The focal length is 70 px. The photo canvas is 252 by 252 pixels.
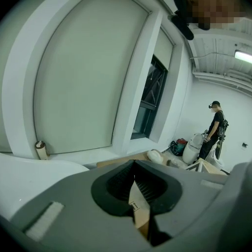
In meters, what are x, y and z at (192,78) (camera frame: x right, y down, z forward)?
(2.008, -1.498, 1.500)

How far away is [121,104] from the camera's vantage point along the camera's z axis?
0.785 metres

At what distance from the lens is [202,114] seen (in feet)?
5.194

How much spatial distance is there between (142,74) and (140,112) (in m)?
0.924

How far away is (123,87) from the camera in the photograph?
0.752 meters

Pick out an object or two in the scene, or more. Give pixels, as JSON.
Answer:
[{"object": "person", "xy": [215, 130]}]

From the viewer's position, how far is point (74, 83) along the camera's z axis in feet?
1.653

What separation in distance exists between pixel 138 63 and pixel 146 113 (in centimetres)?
106.3

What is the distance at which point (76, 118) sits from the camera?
0.614 metres

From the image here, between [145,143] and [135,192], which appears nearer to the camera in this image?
[135,192]

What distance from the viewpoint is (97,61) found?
20.29 inches

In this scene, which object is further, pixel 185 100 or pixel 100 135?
pixel 185 100

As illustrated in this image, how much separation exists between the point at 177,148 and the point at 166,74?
2133 mm

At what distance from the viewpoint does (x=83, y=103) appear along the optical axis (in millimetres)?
606

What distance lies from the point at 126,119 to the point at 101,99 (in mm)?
311

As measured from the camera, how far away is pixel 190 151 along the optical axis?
1516 millimetres

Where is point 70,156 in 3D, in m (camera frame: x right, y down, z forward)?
(-0.565, 0.300, 0.635)

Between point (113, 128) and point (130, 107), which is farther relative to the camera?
point (113, 128)
